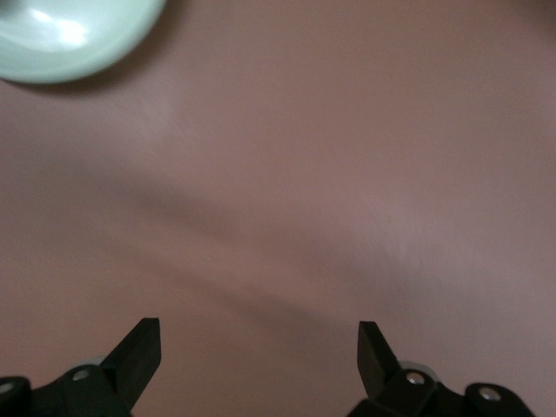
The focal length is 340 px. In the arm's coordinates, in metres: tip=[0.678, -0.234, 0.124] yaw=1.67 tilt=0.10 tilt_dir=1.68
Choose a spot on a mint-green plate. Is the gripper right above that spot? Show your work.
Mint-green plate: at (55, 41)
Spot straight below the gripper: (253, 272)
Offset right in the picture ≈ -0.143 m
Offset up in the picture ≈ 0.186 m
Picture right, in the arm's axes = (cos(yaw), sin(yaw)) = (cos(1.67), sin(1.67)) = (-0.099, 0.995)
Picture up, in the arm's axes = (-sin(yaw), cos(yaw)) = (-0.995, -0.099)
Move = offset right * picture right + offset up * picture up = -0.143 * (-0.099, 0.995) + 0.186 * (-0.995, -0.099) = (-0.171, -0.161) m
Target = tip + move = (0.678, -0.234) + (-0.171, -0.161) = (0.507, -0.395) m
Length of the move = sqrt((-0.171)^2 + (-0.161)^2) = 0.235 m
Lined up (within 0.02 m)? 0.235 >= 0.02, so no
